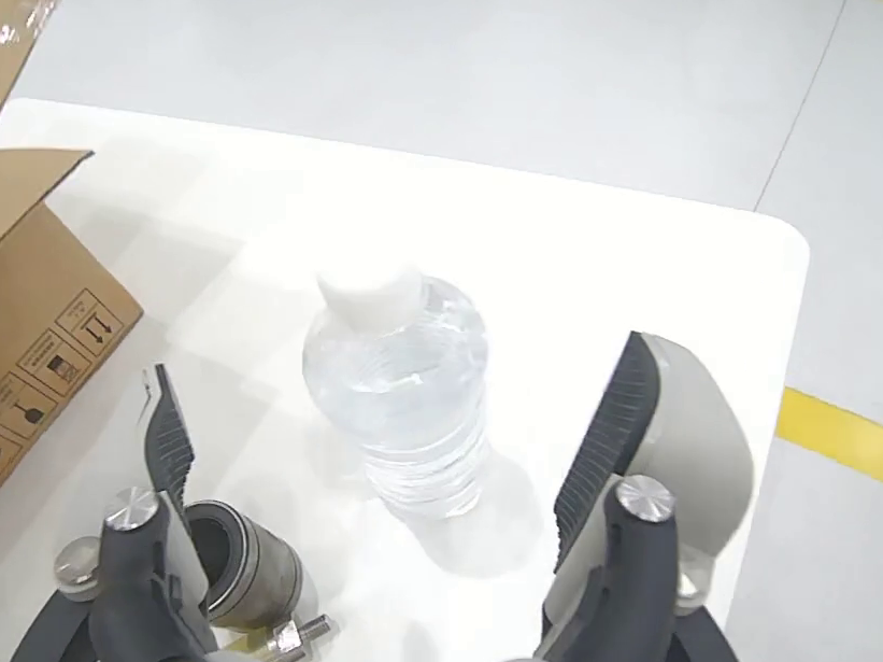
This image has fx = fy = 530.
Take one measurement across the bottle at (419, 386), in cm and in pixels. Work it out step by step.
Physical span: about 6.2 cm
Opposite edges: (307, 385), (483, 387)
Span in the image = sqrt((483 - 307)^2 + (387 - 385)^2) = 176 px
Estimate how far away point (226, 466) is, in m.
0.330
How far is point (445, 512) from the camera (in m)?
0.271
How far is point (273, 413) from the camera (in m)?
0.343
